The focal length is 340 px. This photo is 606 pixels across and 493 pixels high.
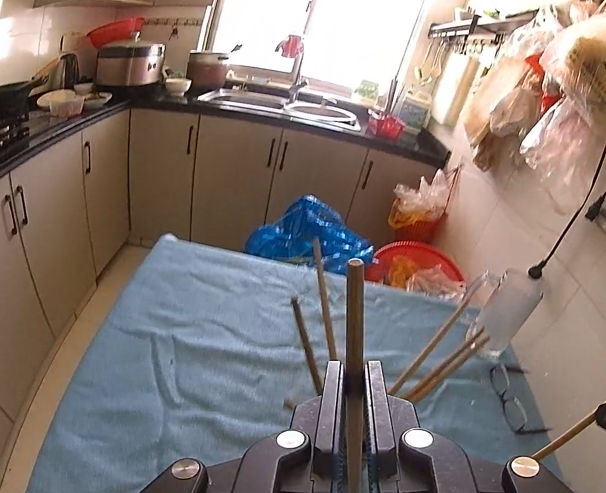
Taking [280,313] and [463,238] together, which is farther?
[463,238]

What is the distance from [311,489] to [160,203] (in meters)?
1.687

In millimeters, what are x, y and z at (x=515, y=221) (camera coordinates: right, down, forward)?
(577, -82, 812)

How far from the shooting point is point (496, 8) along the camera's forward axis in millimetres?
815

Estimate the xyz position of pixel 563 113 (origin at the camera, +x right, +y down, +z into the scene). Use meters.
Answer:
(0.511, -0.293, 0.511)

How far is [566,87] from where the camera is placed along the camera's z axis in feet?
1.463

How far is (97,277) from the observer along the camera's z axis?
4.564 feet

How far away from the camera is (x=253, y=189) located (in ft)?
4.940

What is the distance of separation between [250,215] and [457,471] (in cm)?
155.4

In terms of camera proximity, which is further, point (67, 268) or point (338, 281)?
point (67, 268)

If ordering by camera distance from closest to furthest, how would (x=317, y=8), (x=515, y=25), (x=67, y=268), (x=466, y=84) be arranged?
1. (x=515, y=25)
2. (x=67, y=268)
3. (x=466, y=84)
4. (x=317, y=8)

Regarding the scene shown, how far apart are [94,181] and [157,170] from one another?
33.7 centimetres

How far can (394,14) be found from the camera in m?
1.547

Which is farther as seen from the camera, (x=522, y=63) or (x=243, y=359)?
(x=522, y=63)

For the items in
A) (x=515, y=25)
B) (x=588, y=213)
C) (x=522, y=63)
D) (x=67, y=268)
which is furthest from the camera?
(x=67, y=268)

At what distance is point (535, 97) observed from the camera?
0.705 metres

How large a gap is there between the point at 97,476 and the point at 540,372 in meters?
0.815

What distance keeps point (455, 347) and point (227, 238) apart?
130.1 centimetres

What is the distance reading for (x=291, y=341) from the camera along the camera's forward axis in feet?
1.565

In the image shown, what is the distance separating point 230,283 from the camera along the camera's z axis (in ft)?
1.815

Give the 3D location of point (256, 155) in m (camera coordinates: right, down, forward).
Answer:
(-0.205, -0.387, 1.423)

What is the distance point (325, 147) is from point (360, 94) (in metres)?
0.611

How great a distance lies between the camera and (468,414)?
414 mm
